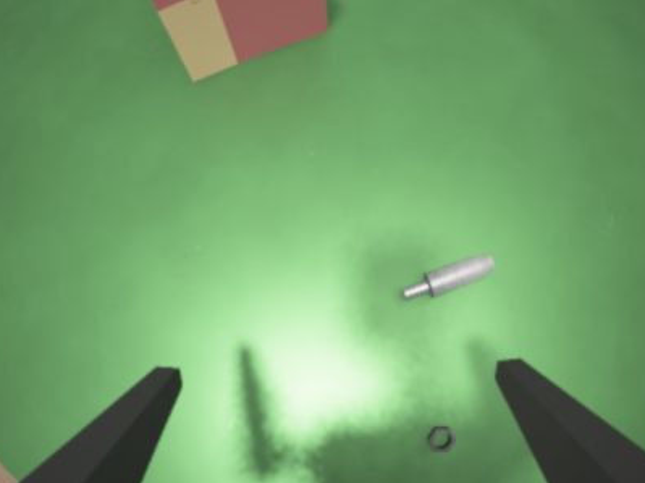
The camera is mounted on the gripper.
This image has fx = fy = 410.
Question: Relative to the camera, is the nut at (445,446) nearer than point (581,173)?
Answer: Yes.

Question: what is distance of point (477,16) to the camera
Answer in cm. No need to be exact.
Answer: 20 cm.

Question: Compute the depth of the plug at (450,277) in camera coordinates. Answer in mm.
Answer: 154 mm.

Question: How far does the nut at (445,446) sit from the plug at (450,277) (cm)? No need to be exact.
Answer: 7 cm.

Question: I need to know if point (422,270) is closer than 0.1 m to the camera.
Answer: No.

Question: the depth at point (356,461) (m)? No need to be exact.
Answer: 0.15 m.

